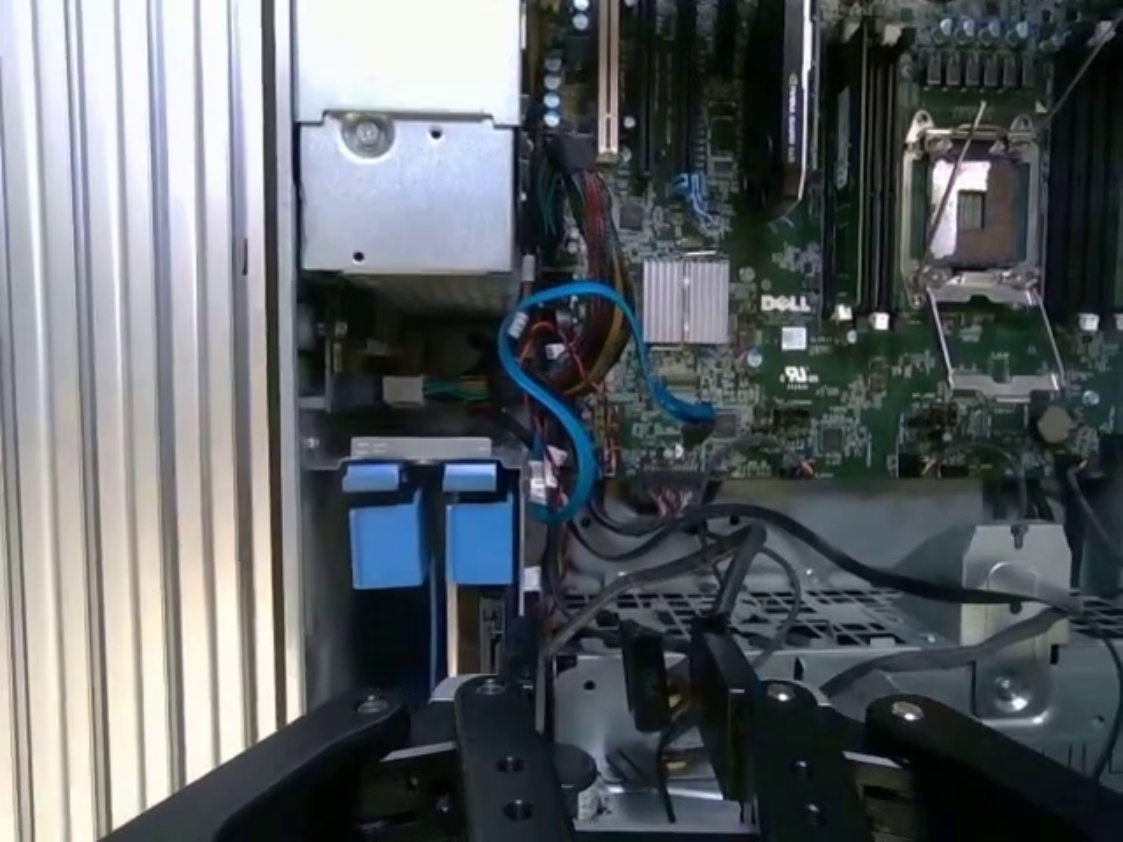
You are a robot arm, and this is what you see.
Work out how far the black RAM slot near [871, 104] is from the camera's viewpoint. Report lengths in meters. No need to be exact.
0.35 m.
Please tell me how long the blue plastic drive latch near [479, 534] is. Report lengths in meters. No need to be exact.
0.04 m.
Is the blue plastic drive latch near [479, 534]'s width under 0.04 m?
Yes.
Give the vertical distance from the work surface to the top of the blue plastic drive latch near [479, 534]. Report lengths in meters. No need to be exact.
0.15 m.
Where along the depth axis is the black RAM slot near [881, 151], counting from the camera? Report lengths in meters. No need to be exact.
0.35 m.
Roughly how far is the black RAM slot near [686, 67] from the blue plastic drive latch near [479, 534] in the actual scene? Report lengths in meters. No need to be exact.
0.27 m.
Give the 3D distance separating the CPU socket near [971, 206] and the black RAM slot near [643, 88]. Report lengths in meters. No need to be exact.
0.19 m.
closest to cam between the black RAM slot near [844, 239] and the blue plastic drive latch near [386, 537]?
The blue plastic drive latch.
